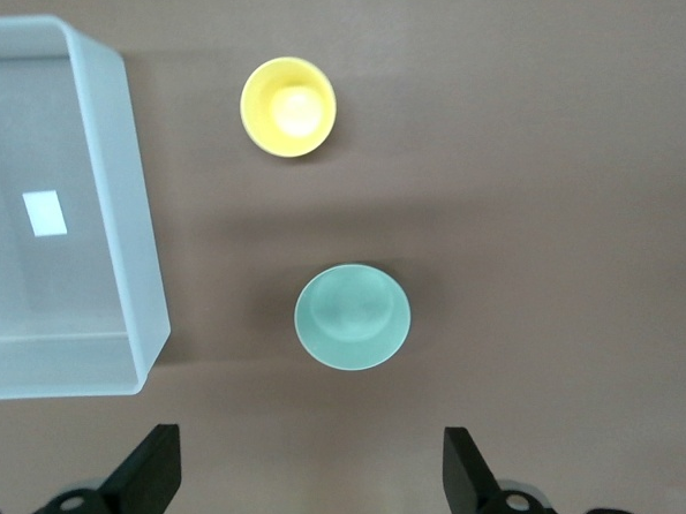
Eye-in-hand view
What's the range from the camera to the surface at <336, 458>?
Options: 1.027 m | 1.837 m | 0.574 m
0.574 m
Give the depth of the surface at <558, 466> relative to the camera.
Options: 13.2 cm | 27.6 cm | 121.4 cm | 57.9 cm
57.9 cm
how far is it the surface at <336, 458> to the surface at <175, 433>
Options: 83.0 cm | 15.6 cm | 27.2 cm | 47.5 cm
47.5 cm
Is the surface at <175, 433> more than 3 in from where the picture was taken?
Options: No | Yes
Yes
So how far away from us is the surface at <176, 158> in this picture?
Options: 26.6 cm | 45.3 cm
45.3 cm
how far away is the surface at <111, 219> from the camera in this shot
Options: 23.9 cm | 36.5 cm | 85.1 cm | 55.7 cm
36.5 cm
